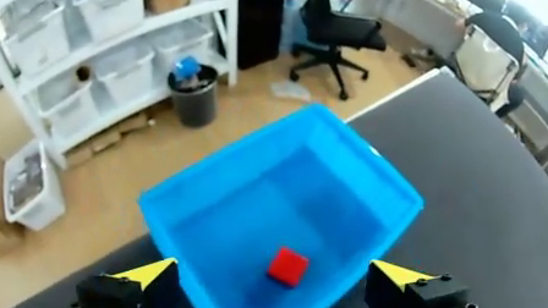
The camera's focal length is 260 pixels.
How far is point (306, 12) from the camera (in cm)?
130.8
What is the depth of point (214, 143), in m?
1.256
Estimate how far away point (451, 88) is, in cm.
51.1
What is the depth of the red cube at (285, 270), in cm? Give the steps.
Physical span ≈ 3.4 cm
Endpoints: (279, 283), (296, 251)
Span in pixels = √((296 − 279)² + (283 − 251)²) = 36 px
Distance from the camera = focal length × physical span ÷ span in pixels = 260 × 3.4 ÷ 36 = 24.6 cm
